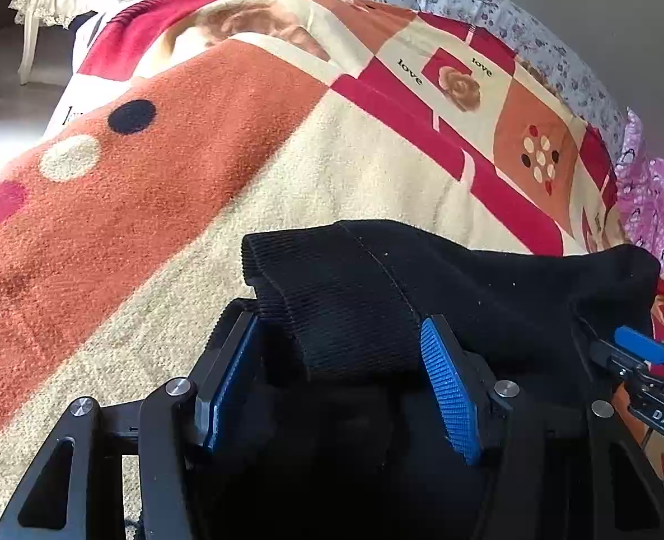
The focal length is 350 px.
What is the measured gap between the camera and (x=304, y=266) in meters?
0.139

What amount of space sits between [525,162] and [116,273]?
68.3cm

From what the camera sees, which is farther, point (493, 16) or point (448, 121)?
point (493, 16)

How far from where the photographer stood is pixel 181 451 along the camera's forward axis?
5.9 centimetres

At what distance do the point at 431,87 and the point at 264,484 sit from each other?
602 mm

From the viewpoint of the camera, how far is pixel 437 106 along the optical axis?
49.8 centimetres

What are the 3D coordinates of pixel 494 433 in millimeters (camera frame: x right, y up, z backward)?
(36, -38, -66)

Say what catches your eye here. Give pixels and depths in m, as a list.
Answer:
- pants (346, 305): 0.132 m
- fleece blanket (134, 243): 0.137 m

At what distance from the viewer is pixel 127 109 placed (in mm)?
170

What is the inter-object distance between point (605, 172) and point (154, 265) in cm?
103.8

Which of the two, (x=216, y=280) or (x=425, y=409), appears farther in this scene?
(x=216, y=280)

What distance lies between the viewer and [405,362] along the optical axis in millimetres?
126

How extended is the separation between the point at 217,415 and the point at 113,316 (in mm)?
74

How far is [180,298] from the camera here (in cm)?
13.5

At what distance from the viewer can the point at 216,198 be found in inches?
6.80

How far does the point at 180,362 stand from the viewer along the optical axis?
0.120 metres

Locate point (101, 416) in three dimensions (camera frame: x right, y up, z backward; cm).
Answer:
(-5.8, -3.9, -6.7)

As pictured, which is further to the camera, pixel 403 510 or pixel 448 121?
pixel 448 121
